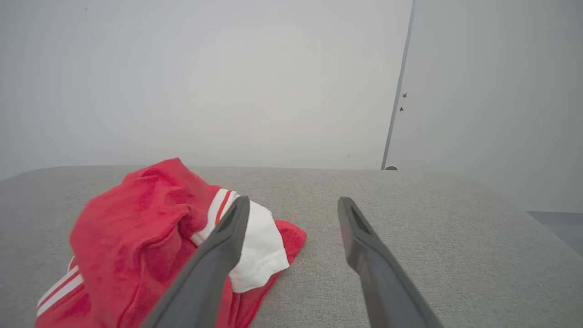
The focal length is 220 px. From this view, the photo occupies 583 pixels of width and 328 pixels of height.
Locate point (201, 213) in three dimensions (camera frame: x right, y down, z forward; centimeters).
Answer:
(-6.3, 3.6, 16.0)

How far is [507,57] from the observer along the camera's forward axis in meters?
0.538

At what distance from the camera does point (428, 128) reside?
24.62 inches

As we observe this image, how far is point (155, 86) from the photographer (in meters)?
0.590

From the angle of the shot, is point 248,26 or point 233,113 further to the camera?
point 233,113

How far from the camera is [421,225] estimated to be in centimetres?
29.9

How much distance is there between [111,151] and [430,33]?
0.942 metres

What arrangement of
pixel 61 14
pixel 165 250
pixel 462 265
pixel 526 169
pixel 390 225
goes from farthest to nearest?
pixel 526 169
pixel 61 14
pixel 390 225
pixel 462 265
pixel 165 250

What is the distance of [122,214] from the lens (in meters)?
0.131

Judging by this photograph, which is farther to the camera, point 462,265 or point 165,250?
point 462,265

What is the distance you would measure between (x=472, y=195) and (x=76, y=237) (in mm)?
498

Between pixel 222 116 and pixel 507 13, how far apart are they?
2.441 ft

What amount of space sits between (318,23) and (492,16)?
414mm

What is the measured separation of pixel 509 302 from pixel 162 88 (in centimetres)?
74.7

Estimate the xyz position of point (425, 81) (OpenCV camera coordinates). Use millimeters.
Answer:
(347, -213, 576)

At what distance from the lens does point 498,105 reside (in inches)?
23.10

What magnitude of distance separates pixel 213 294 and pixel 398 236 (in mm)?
267

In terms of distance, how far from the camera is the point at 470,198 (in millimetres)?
368

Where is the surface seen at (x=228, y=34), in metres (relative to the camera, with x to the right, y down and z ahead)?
(-0.148, -0.308, 0.533)

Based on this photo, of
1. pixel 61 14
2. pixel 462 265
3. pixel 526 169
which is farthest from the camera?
pixel 526 169

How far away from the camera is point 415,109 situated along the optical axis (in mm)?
607

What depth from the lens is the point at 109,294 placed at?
10.8 cm

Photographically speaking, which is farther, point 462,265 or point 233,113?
point 233,113
